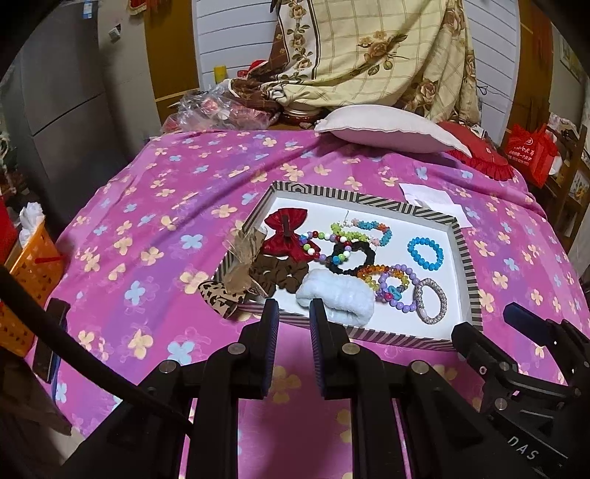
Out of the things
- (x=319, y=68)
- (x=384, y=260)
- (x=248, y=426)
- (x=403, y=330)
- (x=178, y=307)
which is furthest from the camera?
(x=319, y=68)

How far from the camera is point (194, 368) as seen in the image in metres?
0.071

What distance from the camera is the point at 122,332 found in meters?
0.226

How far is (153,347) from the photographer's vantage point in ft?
0.720

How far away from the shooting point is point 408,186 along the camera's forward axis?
0.428 meters

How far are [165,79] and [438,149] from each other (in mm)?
1382

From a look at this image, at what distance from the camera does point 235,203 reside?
40.0 centimetres

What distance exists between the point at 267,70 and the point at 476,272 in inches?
39.87

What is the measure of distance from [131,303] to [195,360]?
13.9 cm

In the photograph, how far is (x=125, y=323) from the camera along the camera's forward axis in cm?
23.5

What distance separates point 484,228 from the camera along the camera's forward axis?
0.355 m

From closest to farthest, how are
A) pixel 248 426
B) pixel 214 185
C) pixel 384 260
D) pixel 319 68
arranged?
pixel 248 426
pixel 384 260
pixel 214 185
pixel 319 68

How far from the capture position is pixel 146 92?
95.5cm

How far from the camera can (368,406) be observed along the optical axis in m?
0.051

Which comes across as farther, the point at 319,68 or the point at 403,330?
the point at 319,68

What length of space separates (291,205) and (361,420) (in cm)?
36.3

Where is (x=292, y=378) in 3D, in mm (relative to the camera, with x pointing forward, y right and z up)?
(206, -3, -135)

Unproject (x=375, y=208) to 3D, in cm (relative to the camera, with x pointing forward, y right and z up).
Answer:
(36.1, 13.4, 6.6)

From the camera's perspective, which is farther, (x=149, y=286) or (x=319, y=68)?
(x=319, y=68)

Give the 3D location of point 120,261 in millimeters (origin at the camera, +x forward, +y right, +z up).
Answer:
(299, -295, -24)

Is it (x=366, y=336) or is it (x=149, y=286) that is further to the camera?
(x=149, y=286)

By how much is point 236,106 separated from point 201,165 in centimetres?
41.5

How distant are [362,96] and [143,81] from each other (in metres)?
1.319
